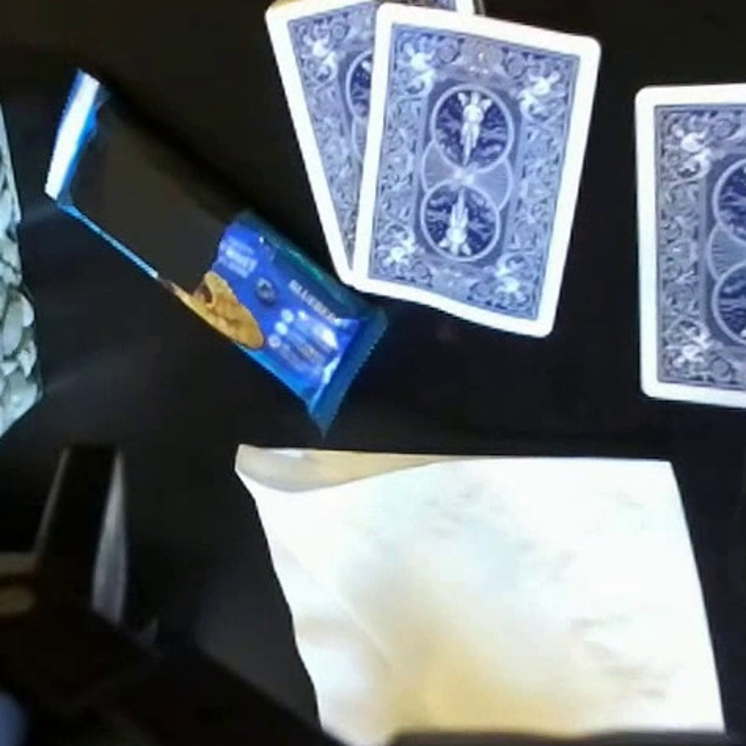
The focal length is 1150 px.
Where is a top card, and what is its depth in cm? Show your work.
Location: (482, 80)
Edges: (444, 309), (491, 20)
Apparent size = √((491 - 444)² + (309 - 20)²) = 293 px
True size ≈ 8.7 cm
Depth = focal length · true size / apparent size = 1150 · 8.7 / 293 = 34.1 cm
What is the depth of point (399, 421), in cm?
38.8
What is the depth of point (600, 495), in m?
0.349
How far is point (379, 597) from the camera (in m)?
0.412
